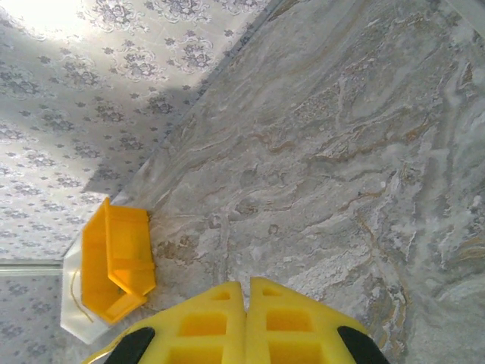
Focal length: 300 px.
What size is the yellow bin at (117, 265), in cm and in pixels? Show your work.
Real size ≈ 18.9 cm
Opposite edges: (118, 206), (118, 321)
Size in the image = 321 - 206 = 115 px
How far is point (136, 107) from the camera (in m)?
0.514
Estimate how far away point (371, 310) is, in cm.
23.1
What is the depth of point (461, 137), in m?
0.208
